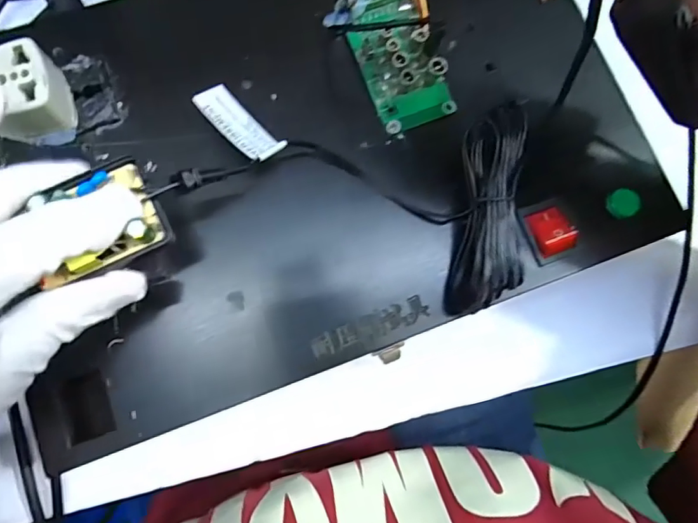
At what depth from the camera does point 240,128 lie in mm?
229

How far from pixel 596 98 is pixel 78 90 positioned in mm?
289

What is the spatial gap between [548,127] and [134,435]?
0.276m

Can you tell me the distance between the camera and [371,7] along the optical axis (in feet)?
0.872

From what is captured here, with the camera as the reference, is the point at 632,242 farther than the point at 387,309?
Yes

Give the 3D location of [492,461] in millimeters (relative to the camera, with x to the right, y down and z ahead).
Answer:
(73, 103, 277)

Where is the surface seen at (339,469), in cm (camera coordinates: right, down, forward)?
(-0.6, 10.8, 27.2)

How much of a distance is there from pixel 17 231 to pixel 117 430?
110mm

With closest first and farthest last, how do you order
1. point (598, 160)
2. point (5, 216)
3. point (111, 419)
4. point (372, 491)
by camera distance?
1. point (5, 216)
2. point (111, 419)
3. point (372, 491)
4. point (598, 160)

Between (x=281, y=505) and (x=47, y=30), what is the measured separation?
290 millimetres

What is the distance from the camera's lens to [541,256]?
268mm

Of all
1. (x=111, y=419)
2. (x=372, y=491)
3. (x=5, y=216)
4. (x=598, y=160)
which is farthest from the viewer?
(x=598, y=160)

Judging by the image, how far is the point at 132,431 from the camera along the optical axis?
0.757 feet

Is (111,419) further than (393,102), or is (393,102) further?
(393,102)

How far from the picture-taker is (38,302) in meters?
0.172

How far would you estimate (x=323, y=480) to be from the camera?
10.29 inches

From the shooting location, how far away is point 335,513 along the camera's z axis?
9.72 inches

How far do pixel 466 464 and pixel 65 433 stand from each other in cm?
20.0

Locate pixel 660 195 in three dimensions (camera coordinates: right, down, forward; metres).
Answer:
(0.167, -0.037, 0.287)

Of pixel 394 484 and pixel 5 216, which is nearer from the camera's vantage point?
pixel 5 216

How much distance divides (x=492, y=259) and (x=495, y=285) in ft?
0.041

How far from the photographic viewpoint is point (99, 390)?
0.760ft

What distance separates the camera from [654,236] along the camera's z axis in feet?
0.969
